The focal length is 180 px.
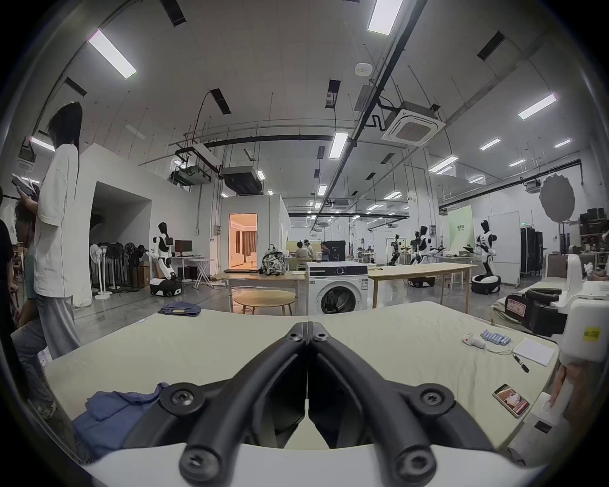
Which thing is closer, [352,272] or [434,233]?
[352,272]

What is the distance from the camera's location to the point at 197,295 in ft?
11.54

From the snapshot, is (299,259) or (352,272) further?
(299,259)

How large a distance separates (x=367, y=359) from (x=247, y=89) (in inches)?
232.54

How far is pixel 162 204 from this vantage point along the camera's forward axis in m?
4.29

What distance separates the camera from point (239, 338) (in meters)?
0.79

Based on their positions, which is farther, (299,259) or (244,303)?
(299,259)

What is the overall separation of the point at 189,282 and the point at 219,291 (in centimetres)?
147.1

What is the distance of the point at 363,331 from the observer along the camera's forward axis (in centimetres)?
87.9

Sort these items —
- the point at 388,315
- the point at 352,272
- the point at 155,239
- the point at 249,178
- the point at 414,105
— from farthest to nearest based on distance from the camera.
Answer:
the point at 249,178 > the point at 155,239 > the point at 414,105 > the point at 352,272 > the point at 388,315

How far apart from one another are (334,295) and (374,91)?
11.041 feet

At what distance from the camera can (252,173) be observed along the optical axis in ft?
17.73

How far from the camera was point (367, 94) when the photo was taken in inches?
149.15

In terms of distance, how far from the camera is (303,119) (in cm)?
500.1

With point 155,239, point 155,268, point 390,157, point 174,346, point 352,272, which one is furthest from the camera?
point 390,157

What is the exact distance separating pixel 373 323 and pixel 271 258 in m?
1.28

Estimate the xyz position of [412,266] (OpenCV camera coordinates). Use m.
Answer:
(1.578, 0.322, 2.333)

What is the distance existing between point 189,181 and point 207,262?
2983 mm

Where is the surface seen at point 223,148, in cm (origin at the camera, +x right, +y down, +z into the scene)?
(-302.6, -357.5, 571.4)

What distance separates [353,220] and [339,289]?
722.5 centimetres

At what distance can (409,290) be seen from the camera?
4.03m

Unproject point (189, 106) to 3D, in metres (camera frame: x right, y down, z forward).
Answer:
(-3.545, -4.230, 3.704)

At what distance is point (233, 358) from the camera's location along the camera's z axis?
604 mm
